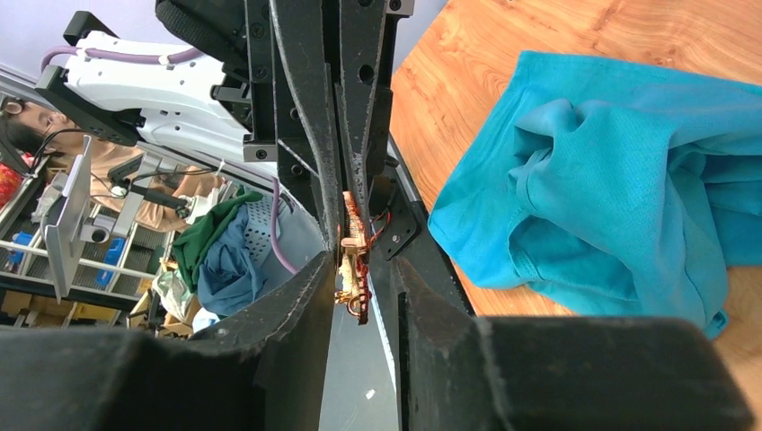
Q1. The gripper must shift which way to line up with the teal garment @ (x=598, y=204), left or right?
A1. Right

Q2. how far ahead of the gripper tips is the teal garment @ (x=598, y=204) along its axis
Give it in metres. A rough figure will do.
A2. 0.05 metres

